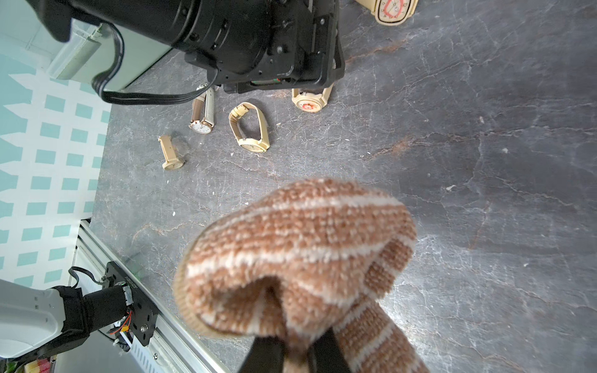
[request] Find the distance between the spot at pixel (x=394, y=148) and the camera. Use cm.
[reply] 21.6 cm
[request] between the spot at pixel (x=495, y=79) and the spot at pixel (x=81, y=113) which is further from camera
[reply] the spot at pixel (x=81, y=113)
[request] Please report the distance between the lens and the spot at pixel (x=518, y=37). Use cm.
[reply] 17.7 cm
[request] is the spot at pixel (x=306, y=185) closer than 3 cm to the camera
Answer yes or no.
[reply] no
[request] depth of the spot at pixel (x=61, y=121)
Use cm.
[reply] 50.0 cm
